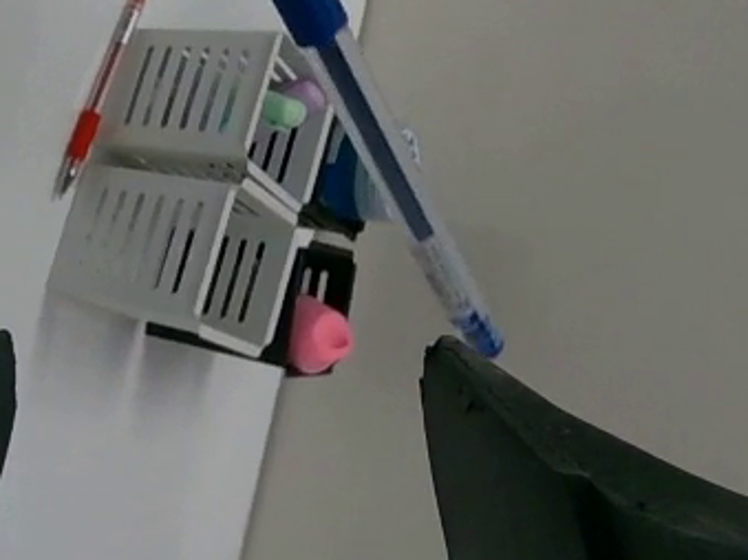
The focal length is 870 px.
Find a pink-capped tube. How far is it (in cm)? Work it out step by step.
Pixel: (321, 338)
Edges: (319, 298), (319, 373)
Size in pixels = 373 - 298 = 75 px
Real size ~ 4.5 cm
Distance from the camera = focal length * real size / size in pixels = 870 * 4.5 / 75 = 52.2 cm
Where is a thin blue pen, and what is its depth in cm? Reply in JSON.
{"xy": [332, 54], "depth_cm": 15.0}
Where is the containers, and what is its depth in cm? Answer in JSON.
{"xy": [188, 243], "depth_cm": 45.1}
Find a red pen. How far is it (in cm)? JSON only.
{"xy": [100, 95], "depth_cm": 50.2}
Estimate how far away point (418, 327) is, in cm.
71.3
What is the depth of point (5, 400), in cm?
14.4
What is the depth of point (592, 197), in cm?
66.1
